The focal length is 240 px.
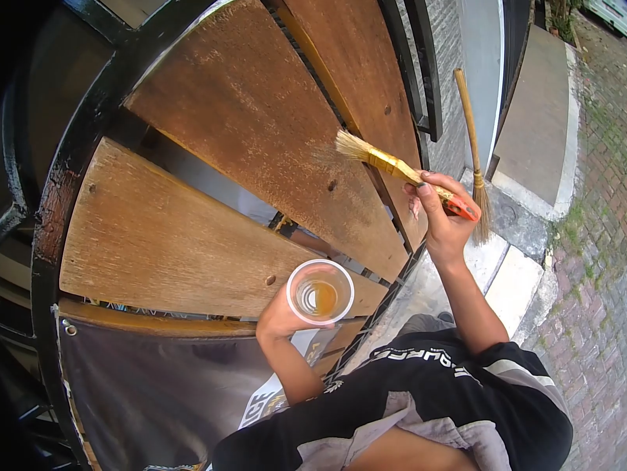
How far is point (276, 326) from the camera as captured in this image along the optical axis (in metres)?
0.341

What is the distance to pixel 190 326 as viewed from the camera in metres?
0.280

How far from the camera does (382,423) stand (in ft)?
0.519

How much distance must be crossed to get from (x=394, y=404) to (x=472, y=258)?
52.38 inches

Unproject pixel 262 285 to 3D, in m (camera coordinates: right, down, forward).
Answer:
(-0.076, 0.073, 0.345)

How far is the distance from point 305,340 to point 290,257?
33.1 cm

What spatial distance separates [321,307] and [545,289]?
1.593m

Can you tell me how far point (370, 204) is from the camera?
47.1 centimetres

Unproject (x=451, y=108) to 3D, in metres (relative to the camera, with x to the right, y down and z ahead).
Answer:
(0.530, -0.514, 0.745)

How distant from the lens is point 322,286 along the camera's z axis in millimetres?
405

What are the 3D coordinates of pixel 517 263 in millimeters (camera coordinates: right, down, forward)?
(1262, 172, 1097)

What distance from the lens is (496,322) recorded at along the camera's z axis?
0.283 meters

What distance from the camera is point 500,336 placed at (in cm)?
27.5

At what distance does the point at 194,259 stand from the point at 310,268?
0.171 m

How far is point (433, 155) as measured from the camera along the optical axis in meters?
0.767

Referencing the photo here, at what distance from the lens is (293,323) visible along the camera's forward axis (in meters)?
0.337
